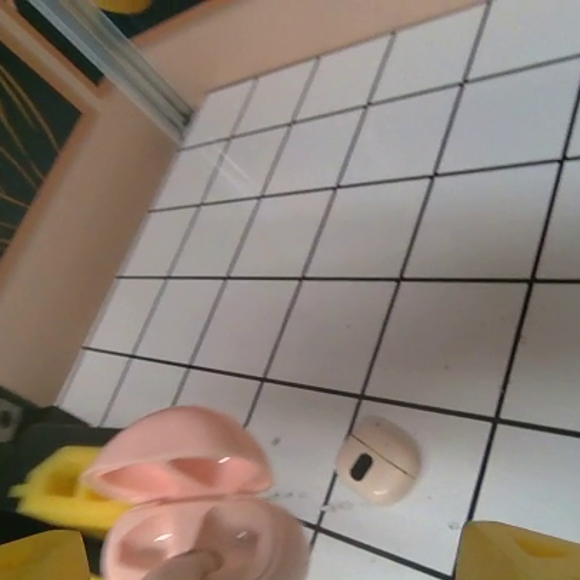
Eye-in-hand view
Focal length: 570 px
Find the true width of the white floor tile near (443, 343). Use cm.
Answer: approx. 9.1 centimetres
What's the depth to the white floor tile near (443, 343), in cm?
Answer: approx. 39.8 centimetres
